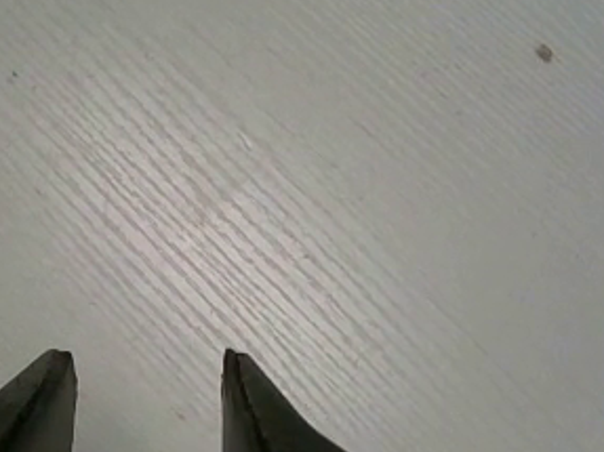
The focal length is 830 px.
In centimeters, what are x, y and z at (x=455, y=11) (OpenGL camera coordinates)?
(5.4, 7.6, -31.0)

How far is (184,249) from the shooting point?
0.275 metres

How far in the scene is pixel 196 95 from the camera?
28.7 centimetres

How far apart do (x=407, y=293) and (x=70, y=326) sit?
113 mm

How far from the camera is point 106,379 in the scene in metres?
0.262

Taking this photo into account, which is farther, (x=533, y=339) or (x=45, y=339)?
(x=533, y=339)

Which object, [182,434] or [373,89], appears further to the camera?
[373,89]

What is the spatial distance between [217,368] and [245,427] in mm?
164

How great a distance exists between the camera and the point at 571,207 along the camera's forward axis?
0.302 m

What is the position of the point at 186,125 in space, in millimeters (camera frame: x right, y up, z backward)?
(-40, 35, -284)

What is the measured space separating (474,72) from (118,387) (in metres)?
0.166

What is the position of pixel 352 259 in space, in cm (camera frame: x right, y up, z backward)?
(1.6, -1.2, -28.5)

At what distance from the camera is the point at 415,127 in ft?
0.979

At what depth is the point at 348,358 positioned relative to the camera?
27.7 cm

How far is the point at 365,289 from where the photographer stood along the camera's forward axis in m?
0.283

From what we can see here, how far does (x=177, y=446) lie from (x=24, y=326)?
6.4 cm

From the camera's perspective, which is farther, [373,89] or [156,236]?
[373,89]

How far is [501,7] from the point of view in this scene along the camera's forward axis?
314 millimetres

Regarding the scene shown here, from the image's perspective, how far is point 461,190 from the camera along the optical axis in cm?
29.6

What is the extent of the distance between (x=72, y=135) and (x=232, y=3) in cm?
7.4
